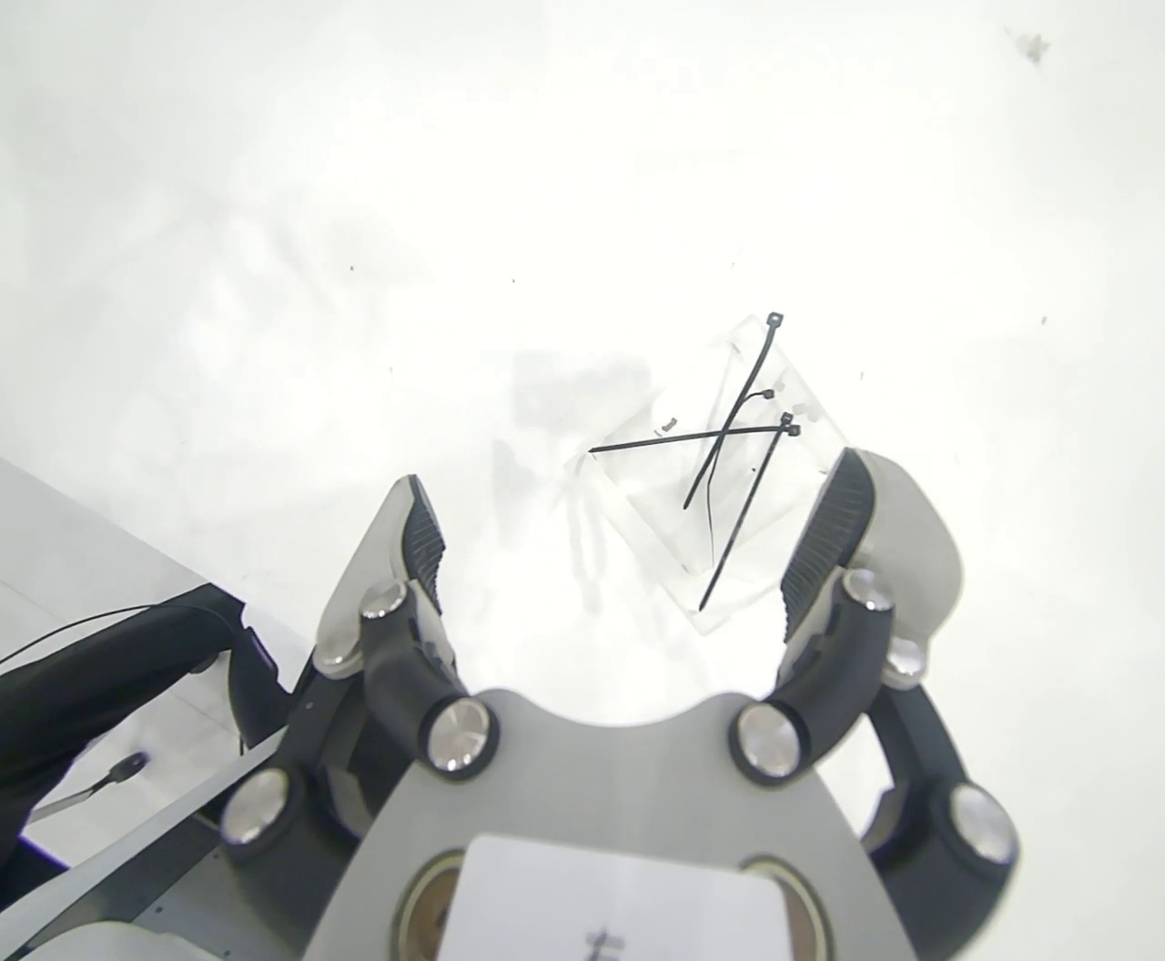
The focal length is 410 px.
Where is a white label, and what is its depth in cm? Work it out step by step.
Position in the image: (528, 899)
Edge pixels: (454, 897), (782, 897)
Size in the image = 782 − 454 = 328 px
Physical size ≈ 3.4 cm
Depth = focal length × physical size / size in the image = 410 × 3.4 / 328 = 4.2 cm
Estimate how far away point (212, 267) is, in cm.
19.8
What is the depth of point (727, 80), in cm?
17.0
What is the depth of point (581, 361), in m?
0.19
